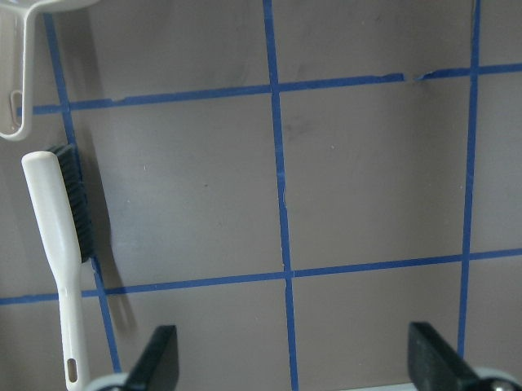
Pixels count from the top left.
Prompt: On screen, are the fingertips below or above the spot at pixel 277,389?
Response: above

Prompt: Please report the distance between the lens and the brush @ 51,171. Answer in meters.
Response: 0.395

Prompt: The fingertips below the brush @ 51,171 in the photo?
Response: yes

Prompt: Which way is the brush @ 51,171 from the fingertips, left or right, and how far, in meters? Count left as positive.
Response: 0.234

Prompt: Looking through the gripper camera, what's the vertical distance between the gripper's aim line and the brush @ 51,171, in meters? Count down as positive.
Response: -0.062

